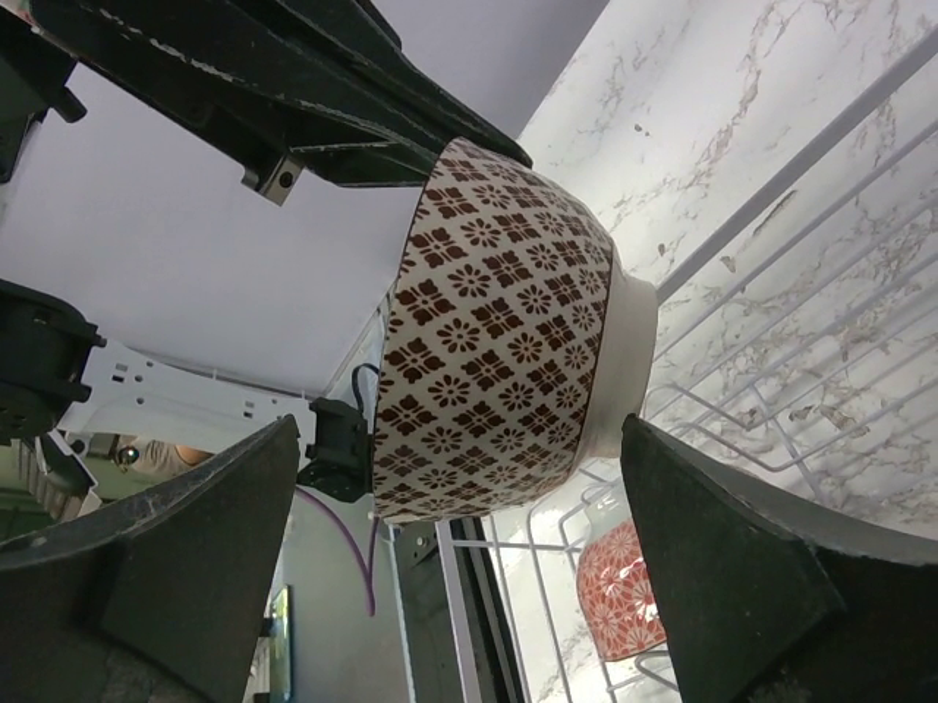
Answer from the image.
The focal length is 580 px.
How far is the dish rack at pixel 796,366 displaced sideways from the gripper fingers?

From here, 19.1 cm to the right.

Lateral offset direction of the brown patterned bowl at pixel 519,344 relative to the TCP: left or right?

right

In gripper-forward terms, how far away is the dish rack at pixel 796,366 from the tips?

Something like 12.2 cm.

